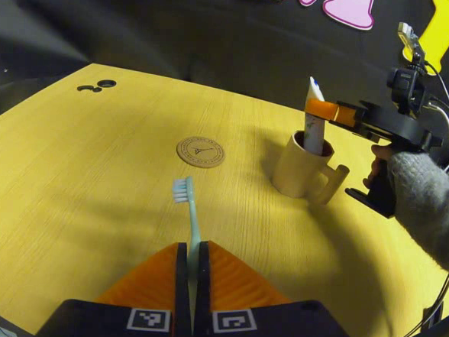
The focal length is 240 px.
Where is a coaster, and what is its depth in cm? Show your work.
Pixel: (198, 149)
Opposite edges: (177, 146), (224, 157)
Size in the image = sqrt((224 - 177)^2 + (157 - 146)^2) = 48 px
Real size ≈ 9.2 cm
Depth = focal length * real size / size in the image = 240 * 9.2 / 48 = 46.0 cm
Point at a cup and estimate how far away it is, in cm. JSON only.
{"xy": [299, 168], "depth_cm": 36.0}
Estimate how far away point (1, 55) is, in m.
0.550
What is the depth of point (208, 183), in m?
0.396
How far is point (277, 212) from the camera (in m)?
0.357
